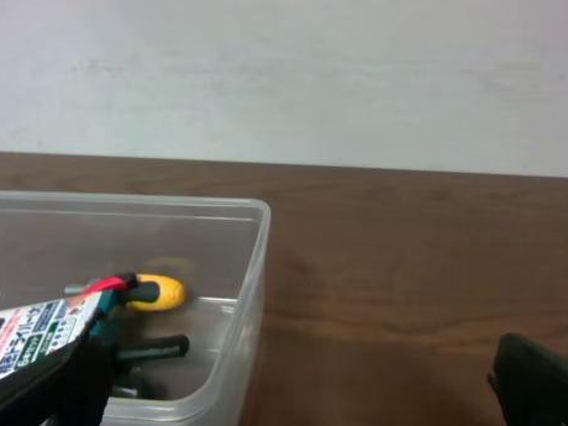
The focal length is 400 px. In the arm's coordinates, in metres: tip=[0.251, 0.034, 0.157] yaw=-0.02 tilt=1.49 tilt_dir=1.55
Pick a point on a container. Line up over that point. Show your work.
Container: pixel (4, 246)
Where the gripper would land: below the picture
Gap right in the picture ≈ -0.267 m
Gap up in the picture ≈ 0.228 m
Picture right, in the arm's axes = (cos(yaw), sin(yaw)) = (cos(-0.02), sin(-0.02)) = (1.000, -0.020)
Picture up, in the arm's axes = (-sin(yaw), cos(yaw)) = (0.020, 1.000)
Move = gap right · picture right + gap up · picture up = -0.267 · (1.000, -0.020) + 0.228 · (0.020, 1.000) = (-0.262, 0.233) m
Target = tip + move = (0.251, 0.034) + (-0.262, 0.233) = (-0.011, 0.267) m
Length of the move = √((-0.262)² + 0.233²) = 0.351 m
Lined up before moving (within 0.02 m)? 0.351 ≥ 0.02, so no
